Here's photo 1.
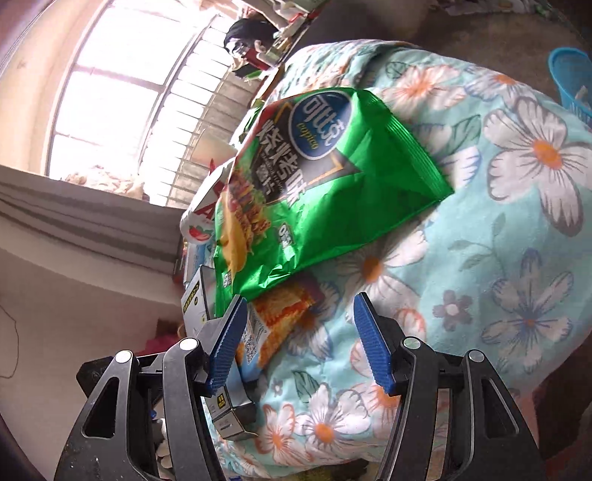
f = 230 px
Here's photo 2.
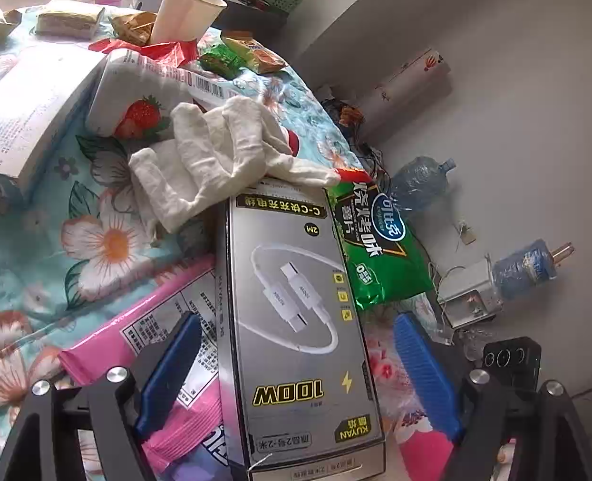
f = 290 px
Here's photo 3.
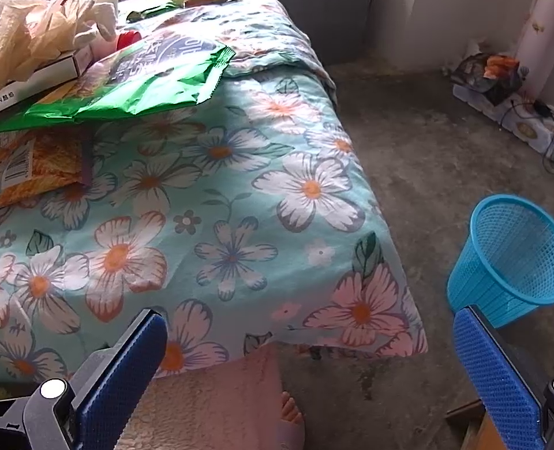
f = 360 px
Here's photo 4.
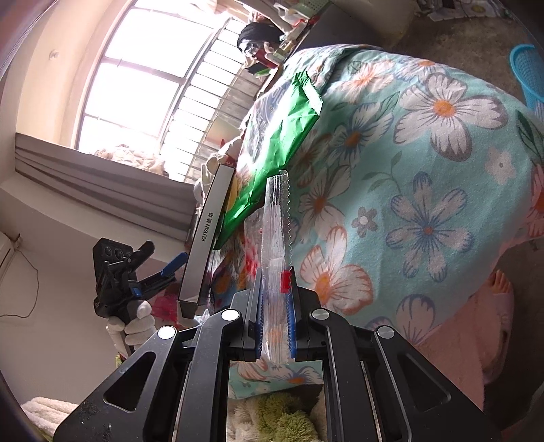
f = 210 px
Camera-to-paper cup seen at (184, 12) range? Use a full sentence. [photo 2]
The z-distance from the camera to the paper cup seen at (184, 12) is 206 millimeters.

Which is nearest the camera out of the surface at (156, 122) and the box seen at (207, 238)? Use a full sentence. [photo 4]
Of the box seen at (207, 238) and the surface at (156, 122), the one nearer the lens is the box seen at (207, 238).

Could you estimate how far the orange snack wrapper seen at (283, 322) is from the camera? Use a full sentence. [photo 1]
The distance from the camera to the orange snack wrapper seen at (283, 322) is 162 millimeters.

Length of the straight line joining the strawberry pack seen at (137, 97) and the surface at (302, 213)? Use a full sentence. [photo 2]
The segment joining the strawberry pack seen at (137, 97) and the surface at (302, 213) has a length of 138 millimeters.

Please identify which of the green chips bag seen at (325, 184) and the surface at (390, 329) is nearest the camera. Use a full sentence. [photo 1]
For the green chips bag seen at (325, 184) versus the surface at (390, 329), closer to the camera is the surface at (390, 329).

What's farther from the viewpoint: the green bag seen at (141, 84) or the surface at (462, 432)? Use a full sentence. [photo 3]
As for the green bag seen at (141, 84) and the surface at (462, 432), the farther away is the surface at (462, 432).

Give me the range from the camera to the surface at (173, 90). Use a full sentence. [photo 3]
Measured from the camera, the surface at (173, 90) is 219 millimeters away.

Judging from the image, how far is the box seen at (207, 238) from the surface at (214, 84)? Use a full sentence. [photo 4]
The segment joining the box seen at (207, 238) and the surface at (214, 84) has a length of 2235 millimeters.

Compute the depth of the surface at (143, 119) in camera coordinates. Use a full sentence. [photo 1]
Measured from the camera, the surface at (143, 119) is 1691 millimeters away.

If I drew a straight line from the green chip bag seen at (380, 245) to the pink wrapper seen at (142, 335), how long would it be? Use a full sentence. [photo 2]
distance from the green chip bag seen at (380, 245) to the pink wrapper seen at (142, 335) is roughly 226 millimeters

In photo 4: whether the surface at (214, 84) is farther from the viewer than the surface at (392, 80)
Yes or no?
Yes.

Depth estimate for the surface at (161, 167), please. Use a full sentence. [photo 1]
From the lens, the surface at (161, 167) is about 1969 millimeters away.

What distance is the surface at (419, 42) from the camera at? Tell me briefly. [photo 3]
The surface at (419, 42) is at a depth of 1217 millimeters.

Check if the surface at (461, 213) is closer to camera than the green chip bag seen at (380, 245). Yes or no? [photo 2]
No.

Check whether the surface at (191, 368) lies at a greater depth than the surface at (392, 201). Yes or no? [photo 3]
No.

